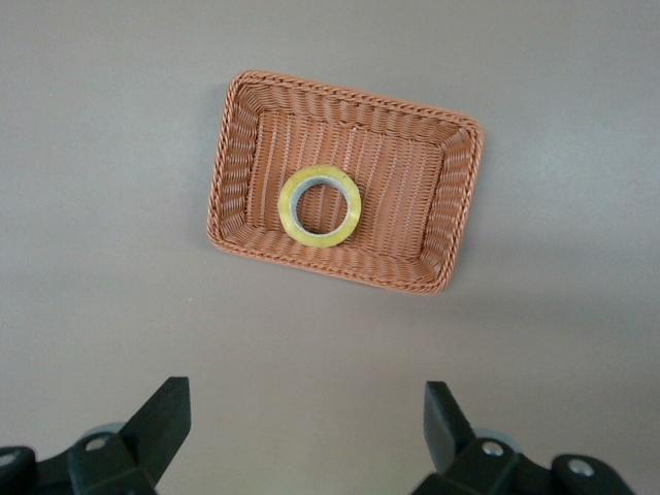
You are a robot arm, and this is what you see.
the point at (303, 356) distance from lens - 64 centimeters
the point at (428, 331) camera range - 62 centimeters
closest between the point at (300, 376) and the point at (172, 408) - The point at (172, 408)
